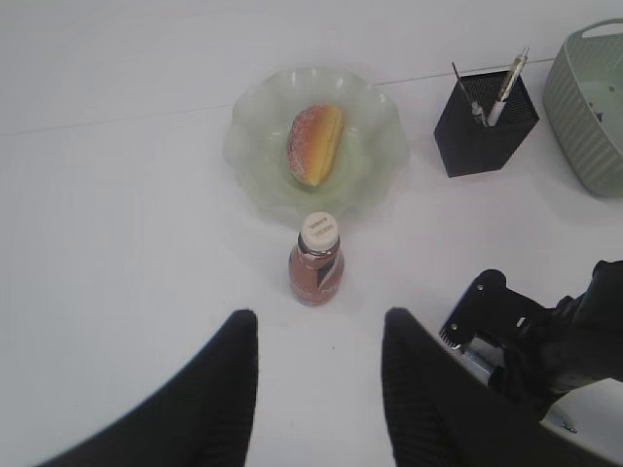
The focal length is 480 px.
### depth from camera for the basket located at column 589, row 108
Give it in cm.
55.3 cm

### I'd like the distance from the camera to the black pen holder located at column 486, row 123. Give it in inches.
20.8 in

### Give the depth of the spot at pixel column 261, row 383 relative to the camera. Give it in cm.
50.5 cm

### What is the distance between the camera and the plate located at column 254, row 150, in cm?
59.6 cm

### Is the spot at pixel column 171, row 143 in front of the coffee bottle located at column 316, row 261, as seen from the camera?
no

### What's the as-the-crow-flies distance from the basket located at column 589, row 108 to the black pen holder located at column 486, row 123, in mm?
131 mm

